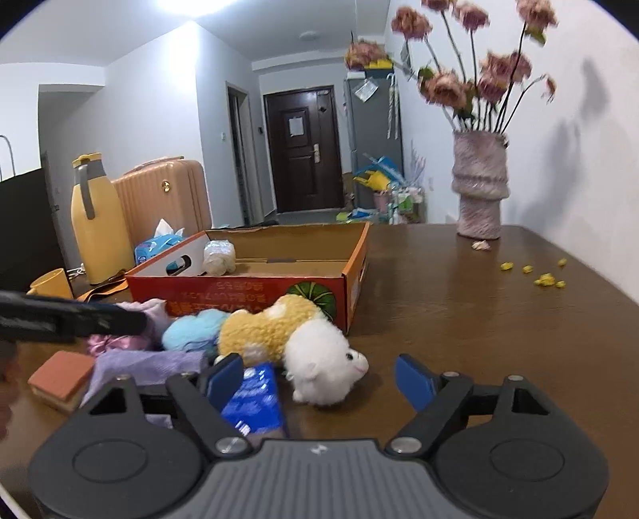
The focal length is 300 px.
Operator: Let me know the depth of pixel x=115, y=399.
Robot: 7.1 cm
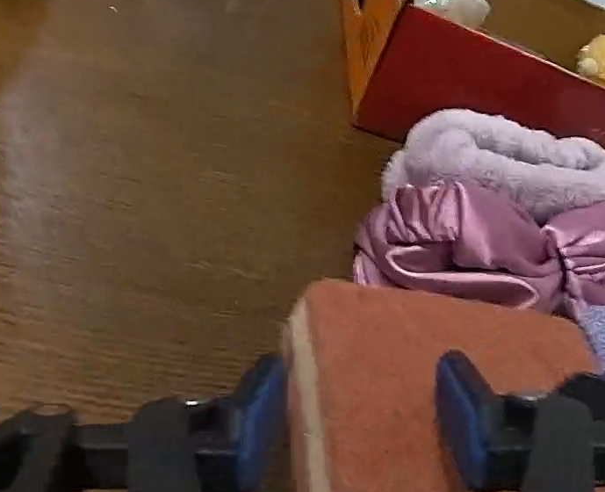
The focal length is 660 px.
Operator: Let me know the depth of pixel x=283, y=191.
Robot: 26.5 cm
